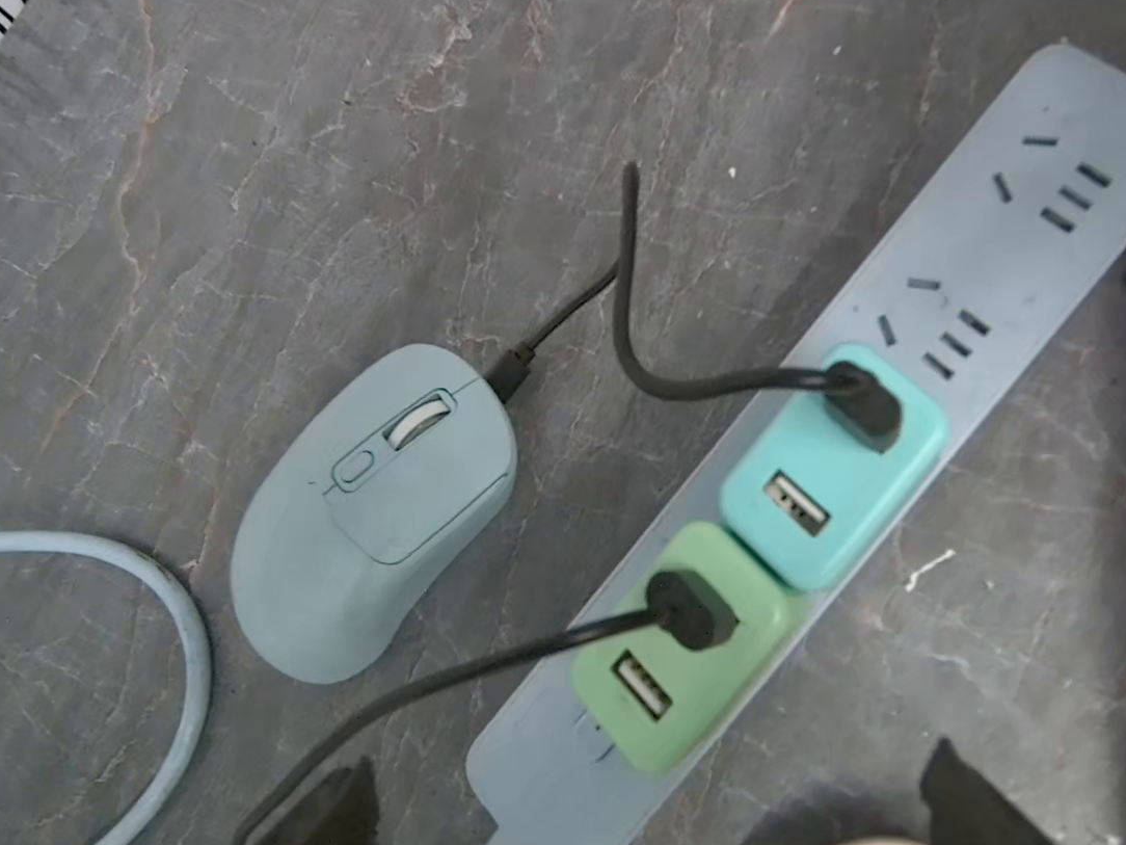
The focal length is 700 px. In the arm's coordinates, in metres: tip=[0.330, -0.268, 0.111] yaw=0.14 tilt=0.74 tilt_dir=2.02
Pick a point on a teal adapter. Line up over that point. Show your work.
Teal adapter: pixel (815, 493)
Where the gripper would land: (693, 745)
Gap right in the picture ≈ 0.024 m
Gap up in the picture ≈ 0.040 m
Picture right, in the arm's axes = (cos(yaw), sin(yaw)) = (cos(0.14), sin(0.14)) = (0.990, 0.140)
Picture up, in the arm's axes = (-sin(yaw), cos(yaw)) = (-0.140, 0.990)
Move = gap right × picture right + gap up × picture up = 0.024 × (0.990, 0.140) + 0.040 × (-0.140, 0.990) = (0.018, 0.043) m
Goal = tip + move = (0.330, -0.268) + (0.018, 0.043) = (0.348, -0.225) m
Length of the move = √(0.018² + 0.043²) = 0.047 m
Lined up before the move (within 0.02 m)? 0.047 ≥ 0.02, so no
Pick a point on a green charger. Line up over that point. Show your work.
Green charger: pixel (657, 692)
Where the gripper would land: (693, 745)
Gap right in the picture ≈ -0.007 m
Gap up in the picture ≈ 0.008 m
Picture right, in the arm's axes = (cos(yaw), sin(yaw)) = (cos(0.14), sin(0.14)) = (0.990, 0.140)
Picture up, in the arm's axes = (-sin(yaw), cos(yaw)) = (-0.140, 0.990)
Move = gap right × picture right + gap up × picture up = -0.007 × (0.990, 0.140) + 0.008 × (-0.140, 0.990) = (-0.008, 0.007) m
Goal = tip + move = (0.330, -0.268) + (-0.008, 0.007) = (0.322, -0.261) m
Length of the move = √((-0.008)² + 0.007²) = 0.011 m
Lined up before the move (within 0.02 m)? 0.011 < 0.02, so yes
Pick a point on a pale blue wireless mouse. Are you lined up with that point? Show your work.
Pale blue wireless mouse: pixel (394, 476)
Where the gripper would land: (693, 745)
Gap right in the picture ≈ -0.094 m
Gap up in the picture ≈ 0.053 m
Picture right, in the arm's axes = (cos(yaw), sin(yaw)) = (cos(0.14), sin(0.14)) = (0.990, 0.140)
Picture up, in the arm's axes = (-sin(yaw), cos(yaw)) = (-0.140, 0.990)
Move = gap right × picture right + gap up × picture up = -0.094 × (0.990, 0.140) + 0.053 × (-0.140, 0.990) = (-0.100, 0.039) m
Goal = tip + move = (0.330, -0.268) + (-0.100, 0.039) = (0.230, -0.229) m
Length of the move = √((-0.100)² + 0.039²) = 0.107 m
Lined up (within 0.02 m)? 0.107 ≥ 0.02, so no
